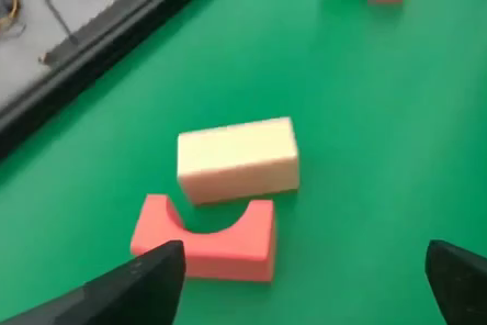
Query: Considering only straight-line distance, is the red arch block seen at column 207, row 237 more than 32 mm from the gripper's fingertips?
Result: yes
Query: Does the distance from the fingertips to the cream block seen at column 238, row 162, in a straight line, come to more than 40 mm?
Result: yes
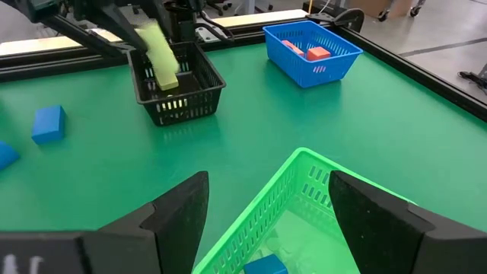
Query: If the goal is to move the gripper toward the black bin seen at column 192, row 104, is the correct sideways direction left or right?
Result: left
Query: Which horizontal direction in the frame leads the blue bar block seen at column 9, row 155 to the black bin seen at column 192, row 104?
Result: right
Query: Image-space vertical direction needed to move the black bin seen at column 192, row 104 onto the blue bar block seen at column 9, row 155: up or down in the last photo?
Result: down
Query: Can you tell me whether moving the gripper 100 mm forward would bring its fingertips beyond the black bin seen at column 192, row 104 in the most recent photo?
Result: no
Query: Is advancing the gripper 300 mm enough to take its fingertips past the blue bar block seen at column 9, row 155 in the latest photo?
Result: yes
